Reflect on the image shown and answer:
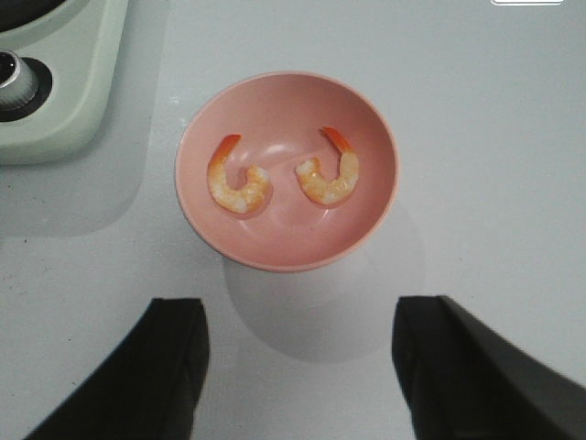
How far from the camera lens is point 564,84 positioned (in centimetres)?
36.0

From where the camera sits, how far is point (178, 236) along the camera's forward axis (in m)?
0.32

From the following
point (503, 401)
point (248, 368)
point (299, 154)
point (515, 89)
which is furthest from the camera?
point (515, 89)

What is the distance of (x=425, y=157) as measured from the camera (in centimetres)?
33.9

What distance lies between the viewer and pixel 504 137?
1.125 feet

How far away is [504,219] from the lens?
317mm

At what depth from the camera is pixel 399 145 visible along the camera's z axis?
34.4 cm

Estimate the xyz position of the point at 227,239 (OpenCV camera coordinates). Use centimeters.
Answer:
(-3.9, 1.9, 27.9)

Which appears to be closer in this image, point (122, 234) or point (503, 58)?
point (122, 234)

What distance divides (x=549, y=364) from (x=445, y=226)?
0.10m

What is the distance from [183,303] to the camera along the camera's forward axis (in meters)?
0.10

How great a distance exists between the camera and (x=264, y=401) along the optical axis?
0.905 ft

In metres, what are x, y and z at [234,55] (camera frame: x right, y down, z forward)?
(-0.047, -0.130, 0.382)

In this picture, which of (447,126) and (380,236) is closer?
(380,236)

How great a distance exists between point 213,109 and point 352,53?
149 millimetres

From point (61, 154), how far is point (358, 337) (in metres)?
0.23

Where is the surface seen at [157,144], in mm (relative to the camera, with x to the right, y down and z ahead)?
(-102, -50, 350)

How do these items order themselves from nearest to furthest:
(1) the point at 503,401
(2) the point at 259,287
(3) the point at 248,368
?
(1) the point at 503,401 < (3) the point at 248,368 < (2) the point at 259,287

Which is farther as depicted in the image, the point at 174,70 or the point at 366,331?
the point at 174,70

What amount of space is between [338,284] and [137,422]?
24.0 cm

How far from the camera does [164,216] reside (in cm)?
32.7

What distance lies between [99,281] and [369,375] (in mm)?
189

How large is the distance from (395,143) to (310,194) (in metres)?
0.07
